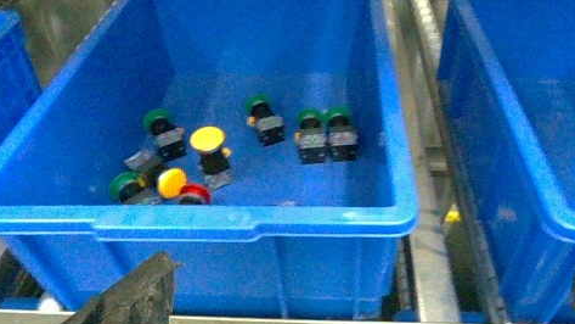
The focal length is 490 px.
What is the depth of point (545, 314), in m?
0.446
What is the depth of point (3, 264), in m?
0.503
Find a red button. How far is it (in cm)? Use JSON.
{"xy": [192, 194], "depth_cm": 56.6}
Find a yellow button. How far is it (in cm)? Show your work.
Pixel: (210, 141)
Edge pixels: (190, 139), (224, 139)
Size in pixels = 224 - 190 = 34 px
Real size ≈ 4.3 cm
Depth = focal length × real size / size in pixels = 490 × 4.3 / 34 = 62.0 cm
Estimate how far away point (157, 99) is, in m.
0.751
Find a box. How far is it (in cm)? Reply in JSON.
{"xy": [567, 217], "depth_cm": 36.3}
